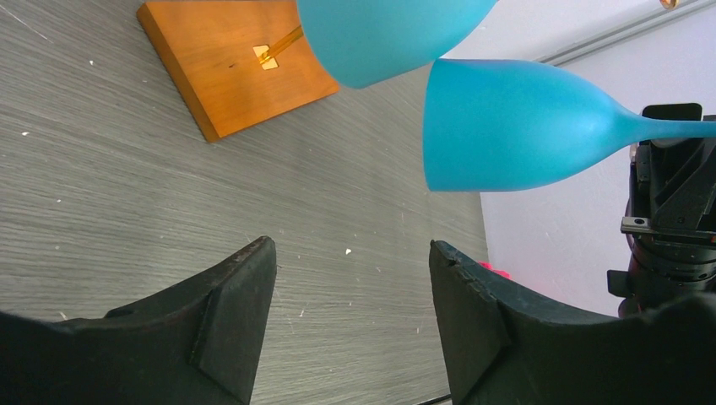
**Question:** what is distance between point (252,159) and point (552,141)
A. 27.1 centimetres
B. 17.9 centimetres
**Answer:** A.

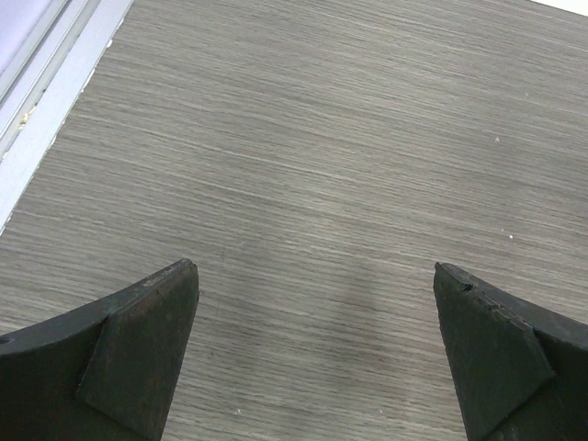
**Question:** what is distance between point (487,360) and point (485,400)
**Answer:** 1.1 centimetres

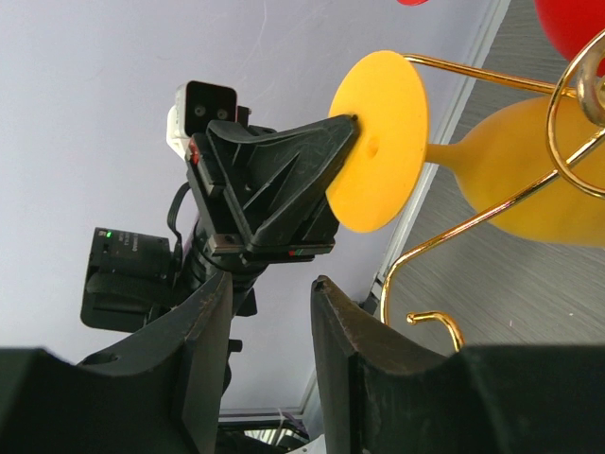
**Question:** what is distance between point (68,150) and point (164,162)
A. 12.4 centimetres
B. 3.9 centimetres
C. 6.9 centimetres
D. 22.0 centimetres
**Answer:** A.

